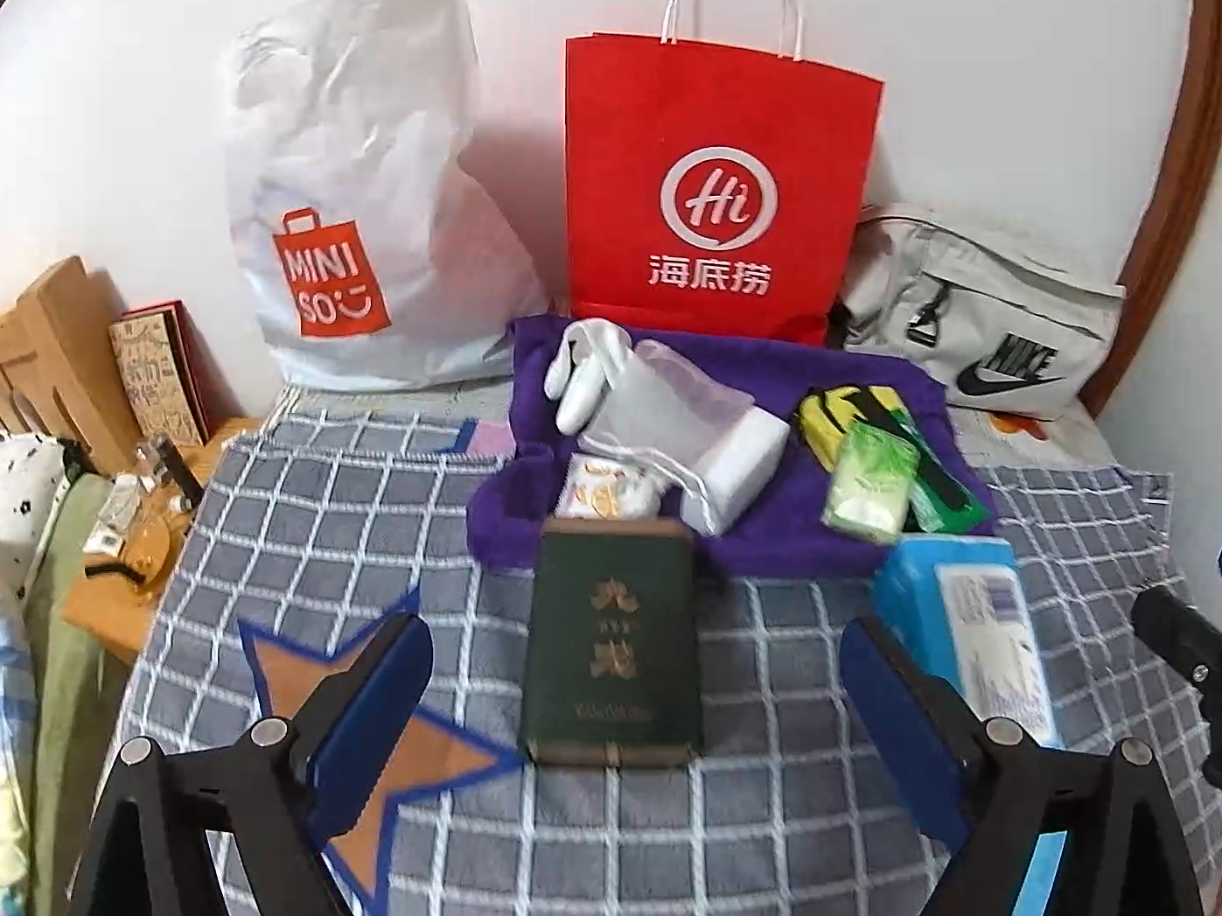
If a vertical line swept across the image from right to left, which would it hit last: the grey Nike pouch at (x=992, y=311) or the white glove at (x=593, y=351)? the white glove
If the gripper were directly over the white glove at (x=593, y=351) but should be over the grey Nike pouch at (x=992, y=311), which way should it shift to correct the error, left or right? right
